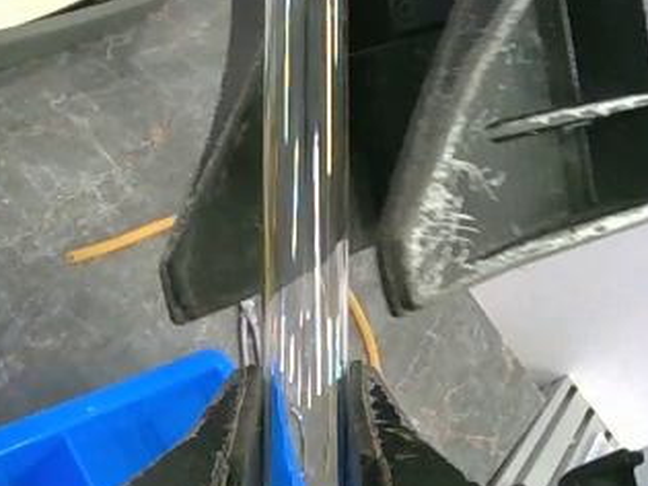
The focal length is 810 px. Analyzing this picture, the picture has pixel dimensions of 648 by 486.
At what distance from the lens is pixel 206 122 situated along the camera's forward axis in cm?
66.0

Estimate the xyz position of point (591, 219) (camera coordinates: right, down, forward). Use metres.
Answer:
(0.053, -0.005, 0.160)

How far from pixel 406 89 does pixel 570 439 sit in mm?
654

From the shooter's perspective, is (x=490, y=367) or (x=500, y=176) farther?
(x=490, y=367)

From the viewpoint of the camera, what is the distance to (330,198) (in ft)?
0.441

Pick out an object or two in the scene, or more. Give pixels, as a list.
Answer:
- glass test tube (301, 202)

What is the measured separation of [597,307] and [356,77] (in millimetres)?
662

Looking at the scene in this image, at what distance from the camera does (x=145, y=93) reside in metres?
0.627

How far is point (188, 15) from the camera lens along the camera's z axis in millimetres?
732

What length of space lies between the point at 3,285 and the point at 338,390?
363 millimetres

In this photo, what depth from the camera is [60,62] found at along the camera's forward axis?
581 millimetres

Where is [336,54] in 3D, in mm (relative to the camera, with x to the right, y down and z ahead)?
(2, -32, 139)

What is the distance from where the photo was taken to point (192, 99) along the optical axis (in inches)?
26.18

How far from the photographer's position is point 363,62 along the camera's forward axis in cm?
20.8

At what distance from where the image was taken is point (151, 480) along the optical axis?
0.091 meters

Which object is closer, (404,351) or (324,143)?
(324,143)

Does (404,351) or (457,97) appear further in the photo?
(404,351)

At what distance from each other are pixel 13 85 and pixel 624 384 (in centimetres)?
63.6
